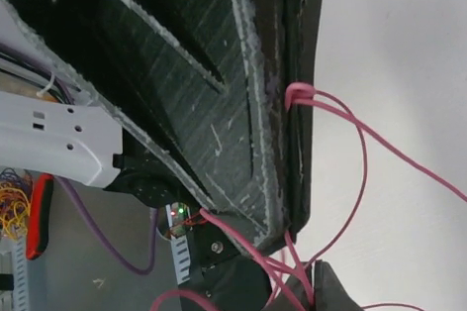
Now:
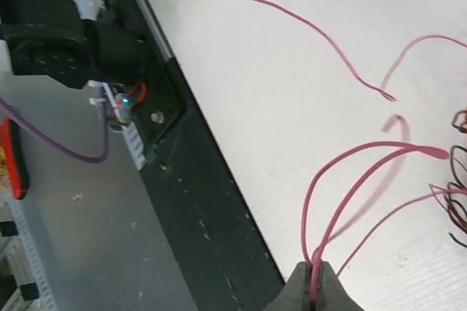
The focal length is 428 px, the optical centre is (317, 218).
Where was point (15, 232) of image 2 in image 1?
[10, 286]
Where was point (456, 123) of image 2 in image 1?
out of view
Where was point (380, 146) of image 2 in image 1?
out of view
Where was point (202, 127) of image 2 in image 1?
[260, 272]
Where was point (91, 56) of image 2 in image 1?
[177, 185]
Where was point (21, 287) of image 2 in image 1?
out of view
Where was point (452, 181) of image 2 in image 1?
out of view
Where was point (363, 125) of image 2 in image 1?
out of view
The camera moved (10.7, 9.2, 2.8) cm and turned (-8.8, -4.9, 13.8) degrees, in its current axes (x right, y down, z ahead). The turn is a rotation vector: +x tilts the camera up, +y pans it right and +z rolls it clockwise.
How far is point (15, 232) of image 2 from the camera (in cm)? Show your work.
Match in image 1: (10, 286)
Lens distortion: small
Corrected for the turn = (10, 286) rotated by (8.8, 4.9, -13.8) degrees = (84, 280)
Parallax in x = 84 - 15 = 69 px
Pixels from centre = 84 - 317 = -233 px
Depth = (focal length * move right - pixels from centre * move ahead) / parallax = (428 * 10.7 - (-233) * 2.8) / 69 = (4579.6 - (-652.4)) / 69 = 5232 / 69 = 75.8 cm
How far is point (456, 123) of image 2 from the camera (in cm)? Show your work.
Match in image 1: out of view, so can't triangulate
Estimated depth: about 30.1 cm
